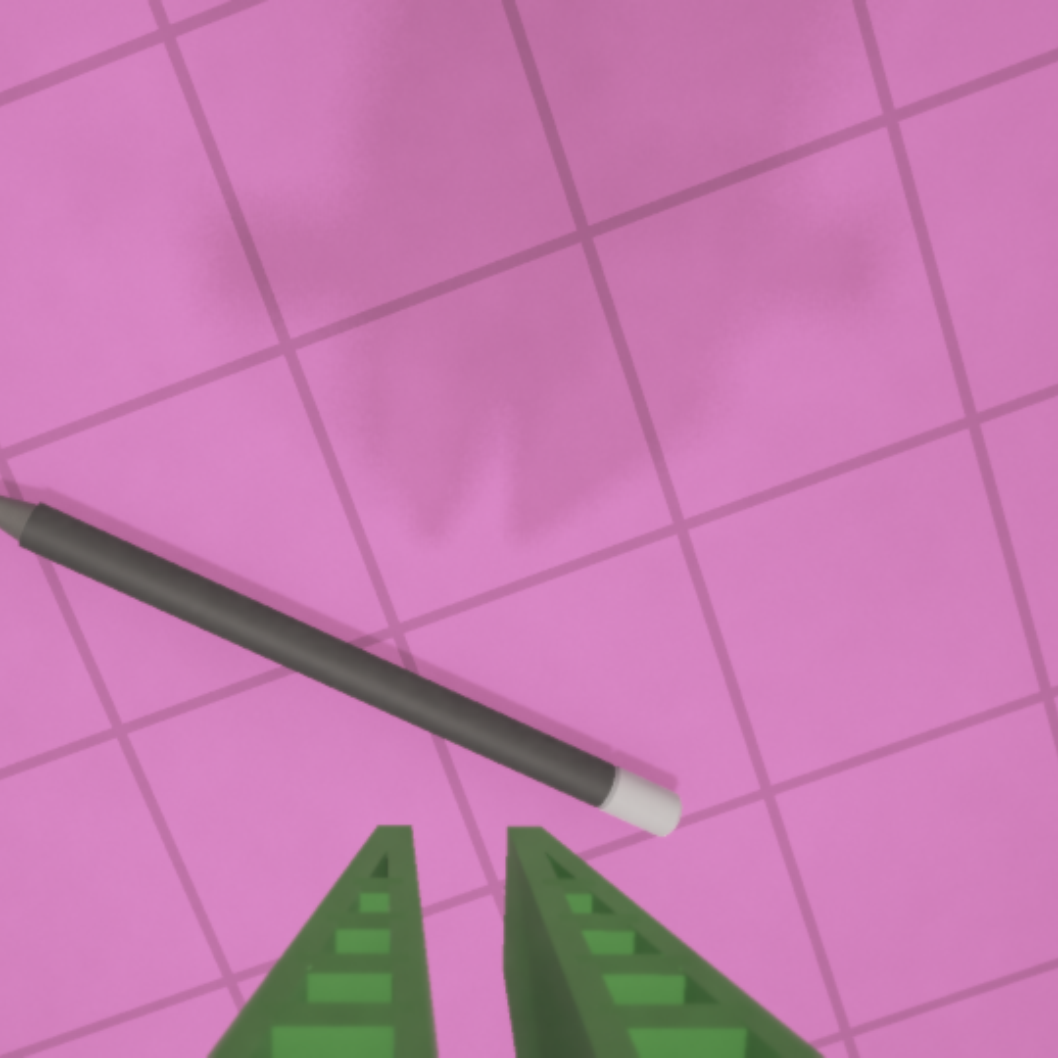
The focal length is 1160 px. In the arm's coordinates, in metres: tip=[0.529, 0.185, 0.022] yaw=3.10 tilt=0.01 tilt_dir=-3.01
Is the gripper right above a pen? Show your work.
Pen: at (326, 659)
Spot straight below the gripper: (420, 667)
Offset right in the picture ≈ -0.017 m
Offset up in the picture ≈ 0.004 m
Picture right, in the arm's axes = (cos(yaw), sin(yaw)) = (cos(3.10), sin(3.10)) = (-0.999, 0.042)
Picture up, in the arm's axes = (-sin(yaw), cos(yaw)) = (-0.042, -0.999)
Move = offset right × picture right + offset up × picture up = -0.017 × (-0.999, 0.042) + 0.004 × (-0.042, -0.999) = (0.017, -0.005) m
Target = tip + move = (0.529, 0.185) + (0.017, -0.005) = (0.546, 0.180) m
Distance to move = √(0.017² + (-0.005)²) = 0.018 m
Lined up (within 0.02 m)? 0.018 < 0.02, so yes
